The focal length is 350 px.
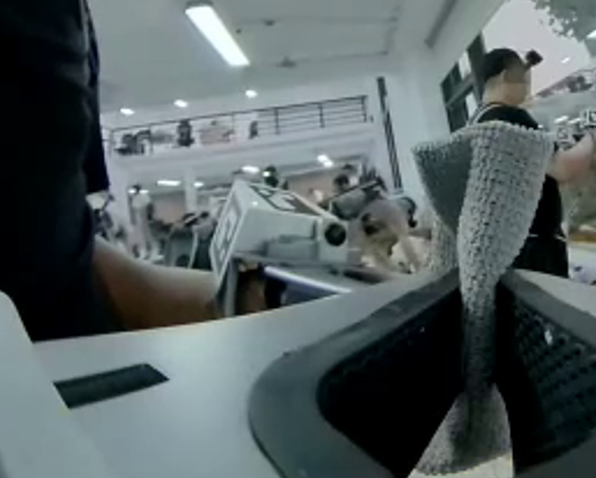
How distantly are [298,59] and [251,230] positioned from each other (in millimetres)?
3912

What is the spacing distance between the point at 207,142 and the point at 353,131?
1.706 m

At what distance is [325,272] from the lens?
0.762 ft

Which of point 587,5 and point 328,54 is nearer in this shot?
point 587,5

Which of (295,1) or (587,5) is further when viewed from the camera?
(295,1)

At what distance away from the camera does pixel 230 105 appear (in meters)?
4.115

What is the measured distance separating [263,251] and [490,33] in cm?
237.9

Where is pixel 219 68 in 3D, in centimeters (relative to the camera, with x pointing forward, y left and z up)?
(386.0, 98.5, 176.5)

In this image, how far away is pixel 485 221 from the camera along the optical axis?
9.1cm

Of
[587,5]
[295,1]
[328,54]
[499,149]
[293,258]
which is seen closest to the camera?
[499,149]

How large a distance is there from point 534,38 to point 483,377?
6.479 feet

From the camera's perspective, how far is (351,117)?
3791mm

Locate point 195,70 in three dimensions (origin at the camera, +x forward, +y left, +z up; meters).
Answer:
(3.869, 1.237, 1.713)

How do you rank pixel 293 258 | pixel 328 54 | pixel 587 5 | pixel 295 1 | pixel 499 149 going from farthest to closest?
pixel 328 54 → pixel 295 1 → pixel 587 5 → pixel 293 258 → pixel 499 149

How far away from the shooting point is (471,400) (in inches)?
4.37

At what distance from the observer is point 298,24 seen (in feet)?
10.266

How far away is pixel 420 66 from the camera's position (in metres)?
3.146

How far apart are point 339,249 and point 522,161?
18.8cm

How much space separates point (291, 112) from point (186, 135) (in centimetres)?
129.2

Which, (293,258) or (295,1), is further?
(295,1)

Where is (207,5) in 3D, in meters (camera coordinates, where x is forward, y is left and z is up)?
(2.245, 0.757, 1.485)

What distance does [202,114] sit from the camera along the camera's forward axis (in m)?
4.261

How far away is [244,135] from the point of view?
13.634 ft
